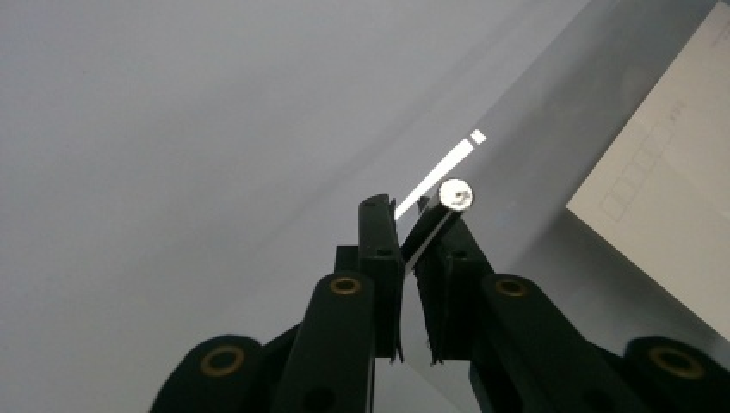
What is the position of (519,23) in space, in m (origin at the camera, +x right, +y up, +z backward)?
(0.108, 0.129, -0.261)

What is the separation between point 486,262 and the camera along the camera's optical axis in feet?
0.257

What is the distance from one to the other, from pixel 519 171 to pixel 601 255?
0.198 feet

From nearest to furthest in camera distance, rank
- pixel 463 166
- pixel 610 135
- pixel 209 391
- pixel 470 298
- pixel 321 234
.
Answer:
pixel 209 391 → pixel 470 298 → pixel 321 234 → pixel 463 166 → pixel 610 135

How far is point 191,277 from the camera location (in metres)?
0.164

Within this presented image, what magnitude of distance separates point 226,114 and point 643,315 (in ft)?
0.772

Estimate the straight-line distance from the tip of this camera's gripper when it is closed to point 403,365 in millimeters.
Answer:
76

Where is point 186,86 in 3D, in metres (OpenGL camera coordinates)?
(-0.099, 0.067, -0.206)

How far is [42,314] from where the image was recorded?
0.151 meters

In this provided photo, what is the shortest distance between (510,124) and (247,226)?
160mm

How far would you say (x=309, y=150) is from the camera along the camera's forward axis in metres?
0.198

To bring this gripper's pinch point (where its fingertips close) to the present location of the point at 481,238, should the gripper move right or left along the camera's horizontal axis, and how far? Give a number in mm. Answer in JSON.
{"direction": "right", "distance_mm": 49}

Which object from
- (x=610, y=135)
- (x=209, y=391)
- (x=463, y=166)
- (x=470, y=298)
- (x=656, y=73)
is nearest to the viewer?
(x=209, y=391)

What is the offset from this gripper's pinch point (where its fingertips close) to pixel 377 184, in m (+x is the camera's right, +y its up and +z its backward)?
(-0.003, 0.019, -0.081)

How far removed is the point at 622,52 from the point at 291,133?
238mm

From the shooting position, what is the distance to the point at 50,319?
0.150m

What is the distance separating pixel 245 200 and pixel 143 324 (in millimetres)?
68

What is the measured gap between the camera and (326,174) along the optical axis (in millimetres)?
193

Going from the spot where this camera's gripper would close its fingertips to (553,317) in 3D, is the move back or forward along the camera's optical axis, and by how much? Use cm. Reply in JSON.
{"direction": "back", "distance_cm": 5.1}

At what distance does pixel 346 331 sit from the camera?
0.198 ft

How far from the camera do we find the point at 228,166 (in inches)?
7.43

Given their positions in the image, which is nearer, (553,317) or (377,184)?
(553,317)

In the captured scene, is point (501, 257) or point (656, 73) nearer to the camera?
point (501, 257)

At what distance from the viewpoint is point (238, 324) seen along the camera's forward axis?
15.8 cm

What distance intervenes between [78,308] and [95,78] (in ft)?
0.411

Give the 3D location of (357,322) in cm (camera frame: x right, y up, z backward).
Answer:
(-0.1, -1.9, -6.3)
